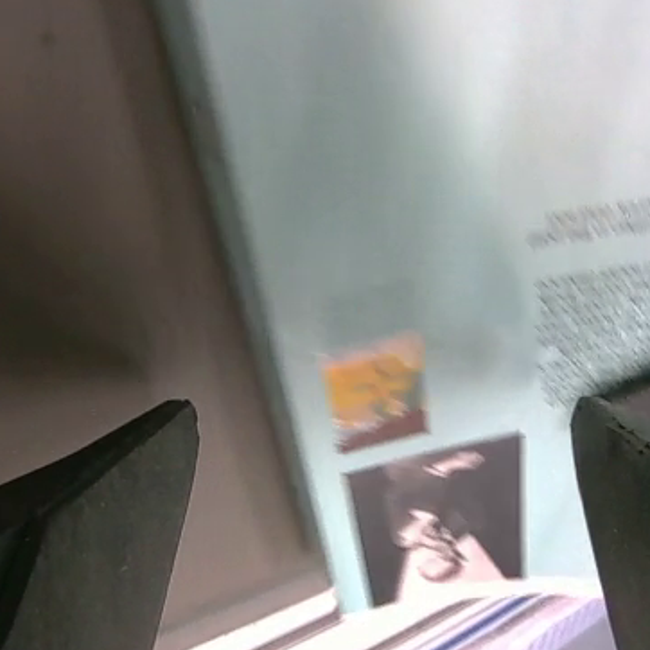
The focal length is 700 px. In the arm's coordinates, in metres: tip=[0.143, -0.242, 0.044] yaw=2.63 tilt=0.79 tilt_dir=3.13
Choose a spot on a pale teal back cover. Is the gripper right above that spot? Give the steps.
Pale teal back cover: at (512, 164)
Going straight down, the gripper lands at: (356, 398)
Offset right in the image ~ 0.031 m
Offset up in the image ~ 0.049 m
Image right, in the arm's axes = (cos(yaw), sin(yaw)) = (cos(2.63), sin(2.63)) = (-0.872, 0.490)
Image up, in the arm's axes = (-sin(yaw), cos(yaw)) = (-0.490, -0.872)
Move = offset right * image right + offset up * image up = 0.031 * (-0.872, 0.490) + 0.049 * (-0.490, -0.872) = (-0.051, -0.028) m
Goal = tip + move = (0.143, -0.242) + (-0.051, -0.028) = (0.092, -0.270) m
Distance to move = sqrt((-0.051)**2 + (-0.028)**2) = 0.058 m
Lined up (within 0.02 m)? 0.058 >= 0.02, so no
